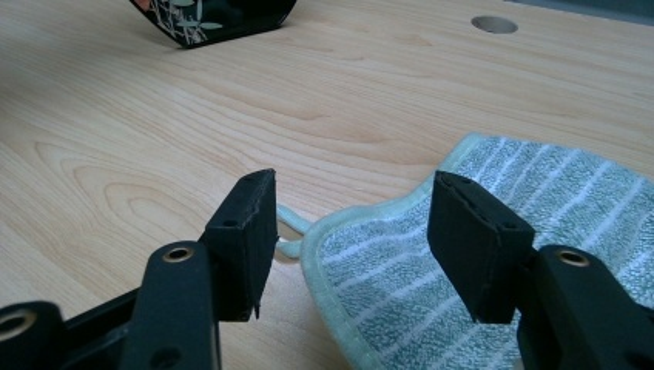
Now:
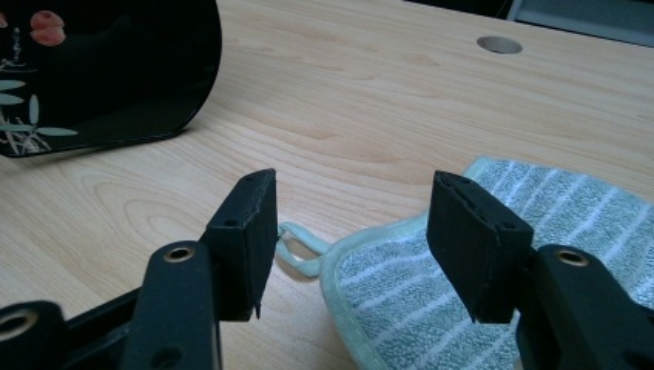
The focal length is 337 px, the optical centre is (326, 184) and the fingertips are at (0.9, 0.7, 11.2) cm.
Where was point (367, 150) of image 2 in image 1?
[356, 130]
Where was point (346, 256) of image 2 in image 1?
[329, 235]
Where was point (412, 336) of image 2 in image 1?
[395, 315]
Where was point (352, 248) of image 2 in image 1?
[335, 227]
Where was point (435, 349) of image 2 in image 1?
[419, 327]
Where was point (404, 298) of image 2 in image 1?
[389, 276]
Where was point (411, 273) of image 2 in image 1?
[396, 251]
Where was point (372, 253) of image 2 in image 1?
[357, 232]
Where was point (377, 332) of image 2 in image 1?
[358, 310]
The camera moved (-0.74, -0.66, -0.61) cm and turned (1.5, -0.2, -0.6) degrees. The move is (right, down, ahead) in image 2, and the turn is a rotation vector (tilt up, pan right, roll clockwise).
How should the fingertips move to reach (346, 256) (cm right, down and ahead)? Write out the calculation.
Match in image 1: (329, 235)
Lens distortion: small
Corrected for the turn = (329, 235) rotated by (-1.5, 0.2, 0.6) degrees = (330, 244)
Disparity in x = 330 - 346 = -16 px
Pixels from centre = 330 - 326 = 4 px
Depth = (focal length * move right - pixels from centre * move ahead) / disparity = (337 * (-0.74) - 4 * (-0.61)) / (-16) = (-249.38 - (-2.44)) / (-16) = -246.94 / (-16) = 15.4 cm
Right of the camera = (x - centre x) * depth / focal length = (346 - 326) * 15.4 / 337 = 0.9 cm
Down from the camera = (y - centre y) * depth / focal length = (256 - 184) * 15.4 / 337 = 3.3 cm
From the fingertips = (right, down, depth) - fingertips = (0.9, 3.3, 15.4) - (0.9, 0.7, 11.2) = (0.0, 2.6, 4.2) cm
Between the fingers? no
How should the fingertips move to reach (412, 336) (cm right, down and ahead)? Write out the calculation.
Match in image 1: (395, 315)
Lens distortion: small
Corrected for the turn = (395, 315) rotated by (-1.5, 0.2, 0.6) degrees = (396, 326)
Disparity in x = 396 - 412 = -16 px
Pixels from centre = 396 - 326 = 70 px
Depth = (focal length * move right - pixels from centre * move ahead) / disparity = (337 * (-0.74) - 70 * (-0.61)) / (-16) = (-249.38 - (-42.7)) / (-16) = -206.68 / (-16) = 12.9 cm
Right of the camera = (x - centre x) * depth / focal length = (412 - 326) * 12.9 / 337 = 3.3 cm
Down from the camera = (y - centre y) * depth / focal length = (336 - 184) * 12.9 / 337 = 5.8 cm
From the fingertips = (right, down, depth) - fingertips = (3.3, 5.8, 12.9) - (0.9, 0.7, 11.2) = (2.4, 5.1, 1.7) cm
Between the fingers? no
